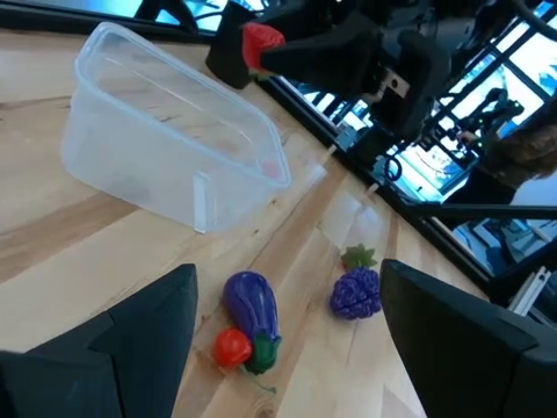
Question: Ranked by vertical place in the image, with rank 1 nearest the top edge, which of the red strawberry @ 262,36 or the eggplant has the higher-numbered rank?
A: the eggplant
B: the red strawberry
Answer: A

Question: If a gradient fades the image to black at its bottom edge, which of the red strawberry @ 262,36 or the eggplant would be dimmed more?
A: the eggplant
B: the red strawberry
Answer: A

